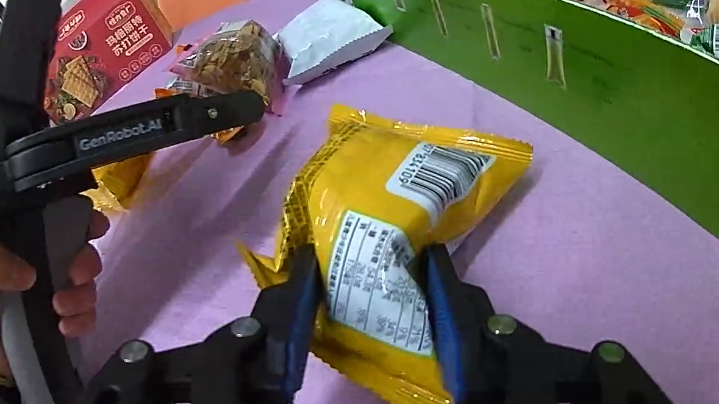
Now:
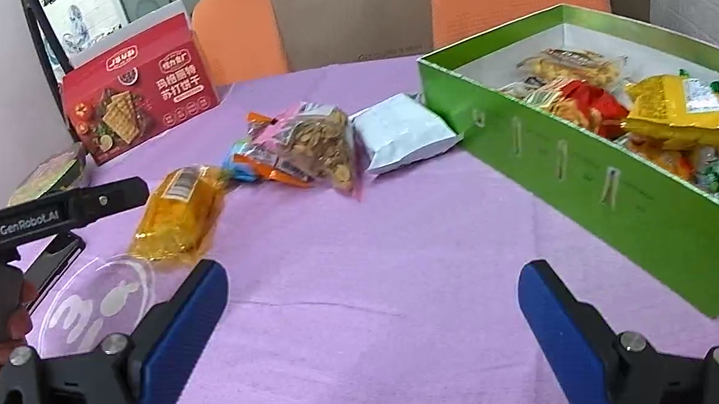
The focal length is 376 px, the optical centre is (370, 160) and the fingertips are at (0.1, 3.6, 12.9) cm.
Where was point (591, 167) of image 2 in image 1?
[527, 34]
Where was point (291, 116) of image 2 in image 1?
[205, 39]
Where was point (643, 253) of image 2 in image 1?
[615, 144]
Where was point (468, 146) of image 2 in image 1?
[401, 40]
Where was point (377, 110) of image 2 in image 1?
[301, 17]
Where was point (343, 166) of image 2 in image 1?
[257, 80]
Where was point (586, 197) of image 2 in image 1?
[534, 76]
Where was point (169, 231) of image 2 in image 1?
[104, 181]
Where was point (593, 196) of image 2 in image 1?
[538, 73]
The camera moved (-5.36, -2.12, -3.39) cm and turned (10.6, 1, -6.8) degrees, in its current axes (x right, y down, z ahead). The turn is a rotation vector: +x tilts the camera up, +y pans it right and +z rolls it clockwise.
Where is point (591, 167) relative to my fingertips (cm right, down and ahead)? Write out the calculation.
In image 1: (527, 34)
Lens distortion: too large to triangulate
Estimated depth ≈ 17.5 cm
Right of the camera ≈ 11.8 cm
Down from the camera ≈ 0.4 cm
From the fingertips = (right, down, depth) - fingertips = (11.8, 0.4, 17.5) - (0.1, 3.6, 12.9) = (11.7, -3.2, 4.6) cm
Would the fingertips close on that exact spot? no
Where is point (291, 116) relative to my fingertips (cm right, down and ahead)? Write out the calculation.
In image 1: (205, 39)
Lens distortion: too large to triangulate
Estimated depth ≈ 29.2 cm
Right of the camera = (x - centre x) * depth / focal length = (291 - 370) * 29.2 / 376 = -6.1 cm
Down from the camera = (y - centre y) * depth / focal length = (116 - 160) * 29.2 / 376 = -3.4 cm
From the fingertips = (right, down, depth) - fingertips = (-6.1, -3.4, 29.2) - (0.1, 3.6, 12.9) = (-6.2, -7.0, 16.3) cm
Would the fingertips close on that exact spot? no
